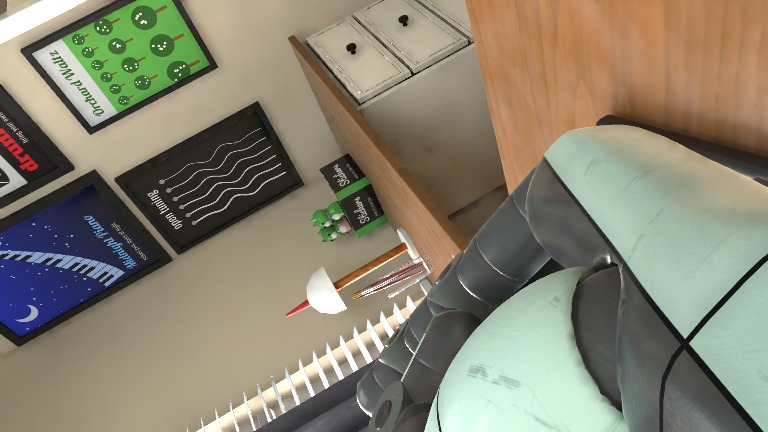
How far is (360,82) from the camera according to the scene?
5.871ft

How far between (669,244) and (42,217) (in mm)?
2358

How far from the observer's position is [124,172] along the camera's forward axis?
2158 millimetres

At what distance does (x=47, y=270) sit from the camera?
7.341ft

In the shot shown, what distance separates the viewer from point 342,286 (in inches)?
75.12

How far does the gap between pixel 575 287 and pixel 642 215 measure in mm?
14

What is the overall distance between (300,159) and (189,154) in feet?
1.402

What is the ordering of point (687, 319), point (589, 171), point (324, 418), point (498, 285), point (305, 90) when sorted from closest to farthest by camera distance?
point (687, 319)
point (589, 171)
point (498, 285)
point (324, 418)
point (305, 90)

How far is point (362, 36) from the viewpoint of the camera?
195.9 cm

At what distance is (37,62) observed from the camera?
182.2 centimetres

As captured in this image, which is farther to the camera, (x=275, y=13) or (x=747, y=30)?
(x=275, y=13)

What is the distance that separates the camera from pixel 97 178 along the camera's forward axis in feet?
6.910

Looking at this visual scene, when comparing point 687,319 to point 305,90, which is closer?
point 687,319

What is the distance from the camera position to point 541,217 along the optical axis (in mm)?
119

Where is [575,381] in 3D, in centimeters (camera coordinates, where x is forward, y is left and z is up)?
(8.4, -2.6, -2.2)

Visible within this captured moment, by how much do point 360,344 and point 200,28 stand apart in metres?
1.113

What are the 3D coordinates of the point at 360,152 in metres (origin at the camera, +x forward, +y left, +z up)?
(1.895, 0.071, 0.193)

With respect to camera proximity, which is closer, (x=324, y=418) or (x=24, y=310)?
(x=324, y=418)

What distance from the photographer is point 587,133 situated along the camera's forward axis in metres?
0.125

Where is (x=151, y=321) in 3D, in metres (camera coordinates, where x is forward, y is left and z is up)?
(2.270, 0.845, -0.384)

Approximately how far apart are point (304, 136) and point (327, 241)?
0.448 m

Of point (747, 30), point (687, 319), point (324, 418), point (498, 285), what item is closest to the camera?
point (687, 319)

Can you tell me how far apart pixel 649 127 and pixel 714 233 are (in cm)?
36.4
